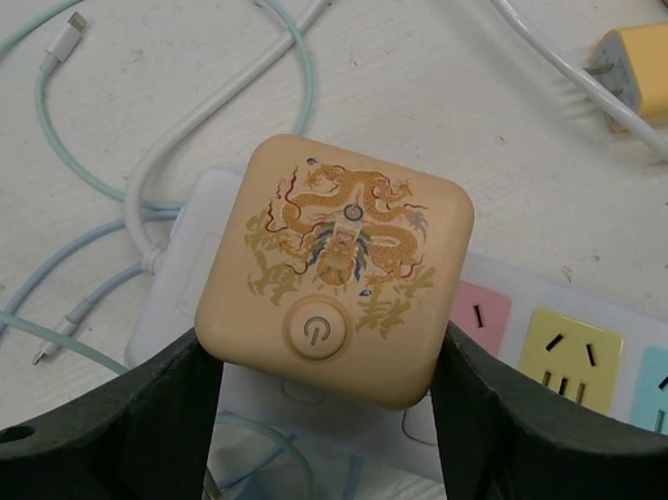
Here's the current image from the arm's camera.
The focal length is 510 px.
Question: Find the distance between the beige cube plug at 329,291 and the camera. [cm]
Answer: Roughly 11.1 cm

Question: To pick up the beige cube plug at 329,291, how wide is it across, in cm?
Answer: Roughly 5.3 cm

